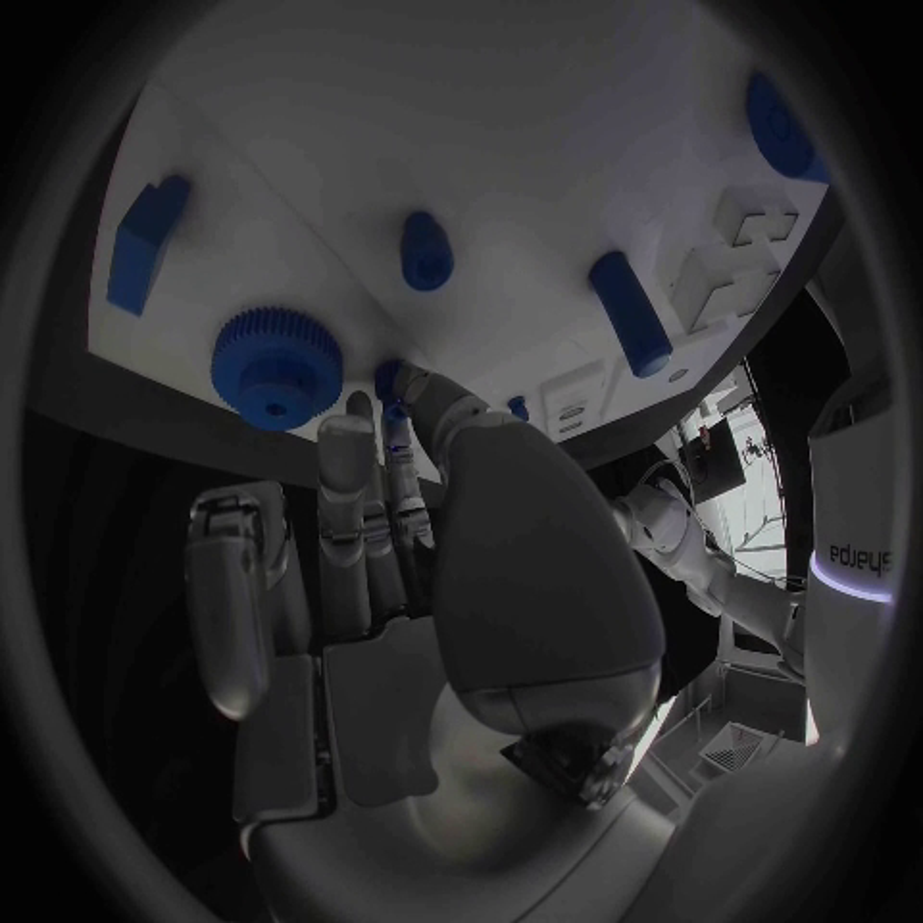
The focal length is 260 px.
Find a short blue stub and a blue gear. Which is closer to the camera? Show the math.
Short blue stub: at (424, 252), depth: about 5.3 cm
Blue gear: at (277, 364), depth: about 8.4 cm
Depths: 5.3 < 8.4
Closer: short blue stub
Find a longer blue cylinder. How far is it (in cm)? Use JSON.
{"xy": [631, 314], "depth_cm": 7.0}
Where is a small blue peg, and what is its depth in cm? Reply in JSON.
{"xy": [389, 374], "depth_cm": 12.4}
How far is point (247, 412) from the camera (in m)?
0.093
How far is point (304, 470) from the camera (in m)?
0.209
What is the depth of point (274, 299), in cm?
7.2
